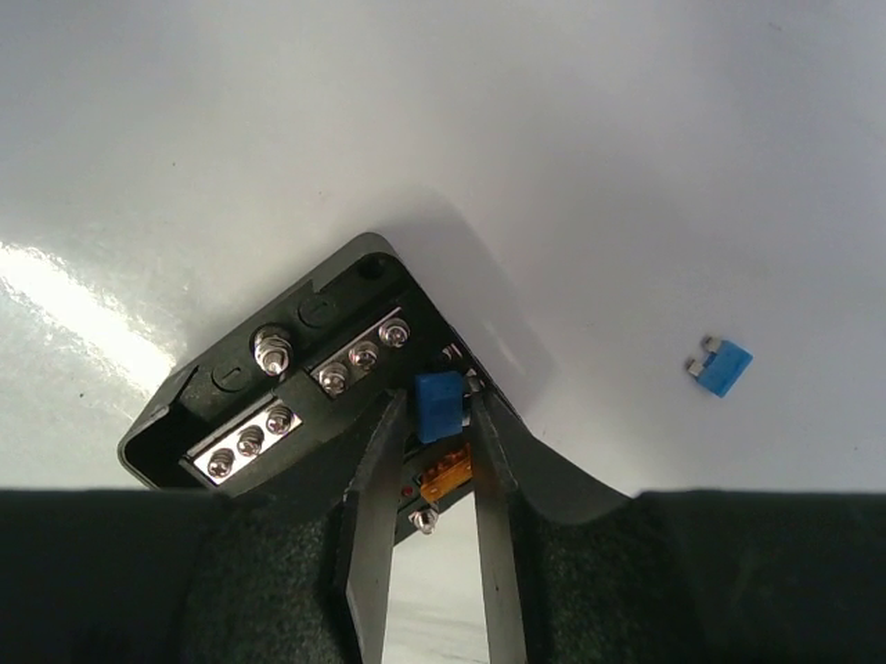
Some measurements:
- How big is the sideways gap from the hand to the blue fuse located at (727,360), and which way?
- right: 10.6 cm
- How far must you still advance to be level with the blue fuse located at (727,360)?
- 3.6 cm
